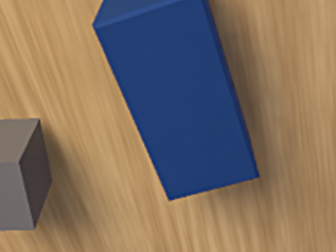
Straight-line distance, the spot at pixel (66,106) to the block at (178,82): 1.9 inches.
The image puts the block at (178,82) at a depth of 4.9 inches.
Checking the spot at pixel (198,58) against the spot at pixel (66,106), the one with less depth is the spot at pixel (198,58).
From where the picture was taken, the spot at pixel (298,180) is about 6.8 inches away.
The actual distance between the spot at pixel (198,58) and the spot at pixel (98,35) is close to 1.0 inches.
